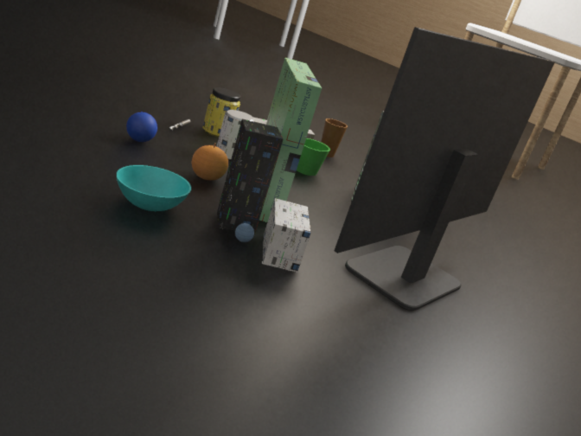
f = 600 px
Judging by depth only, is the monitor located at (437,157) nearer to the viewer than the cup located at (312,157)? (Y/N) Y
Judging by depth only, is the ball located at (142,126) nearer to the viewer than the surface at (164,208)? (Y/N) N
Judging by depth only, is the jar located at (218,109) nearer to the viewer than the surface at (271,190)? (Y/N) N
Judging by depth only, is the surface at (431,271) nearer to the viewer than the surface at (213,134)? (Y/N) Y
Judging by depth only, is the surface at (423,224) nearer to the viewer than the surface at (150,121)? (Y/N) Y
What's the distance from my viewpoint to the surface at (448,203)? 110 centimetres
